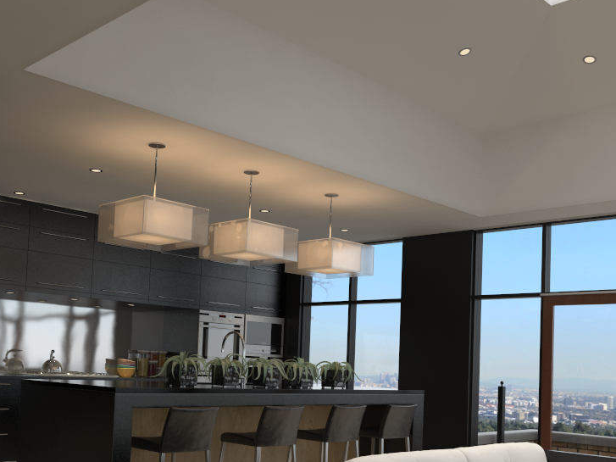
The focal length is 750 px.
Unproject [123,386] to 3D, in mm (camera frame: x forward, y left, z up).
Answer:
(4440, 1126, -939)

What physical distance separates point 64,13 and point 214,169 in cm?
261

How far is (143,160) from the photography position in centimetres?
571

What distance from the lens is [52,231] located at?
7.37m

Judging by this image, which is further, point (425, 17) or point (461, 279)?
point (461, 279)

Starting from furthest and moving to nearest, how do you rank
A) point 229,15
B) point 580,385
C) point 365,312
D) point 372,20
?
1. point 365,312
2. point 580,385
3. point 372,20
4. point 229,15

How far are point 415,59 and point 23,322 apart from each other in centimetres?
476

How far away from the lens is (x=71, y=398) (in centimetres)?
449

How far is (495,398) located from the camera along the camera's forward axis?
7.59 m

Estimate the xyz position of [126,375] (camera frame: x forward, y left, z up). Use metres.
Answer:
(8.38, 2.08, -1.64)

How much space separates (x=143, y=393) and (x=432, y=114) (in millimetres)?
3850

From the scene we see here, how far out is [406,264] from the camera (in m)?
8.49

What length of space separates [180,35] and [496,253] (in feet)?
14.2

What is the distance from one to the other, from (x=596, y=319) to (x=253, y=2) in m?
4.21

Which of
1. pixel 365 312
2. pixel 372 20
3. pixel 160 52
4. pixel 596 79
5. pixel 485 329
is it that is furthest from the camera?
pixel 365 312

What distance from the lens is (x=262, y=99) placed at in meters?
5.32

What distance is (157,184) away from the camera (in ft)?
21.1

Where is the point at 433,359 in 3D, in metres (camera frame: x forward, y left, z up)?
(8.04, -1.36, -1.39)

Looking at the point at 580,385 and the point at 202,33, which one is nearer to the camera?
the point at 202,33

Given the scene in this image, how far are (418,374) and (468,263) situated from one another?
4.35 ft

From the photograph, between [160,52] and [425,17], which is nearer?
[160,52]

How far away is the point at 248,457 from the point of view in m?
5.63

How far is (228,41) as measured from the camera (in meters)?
5.14
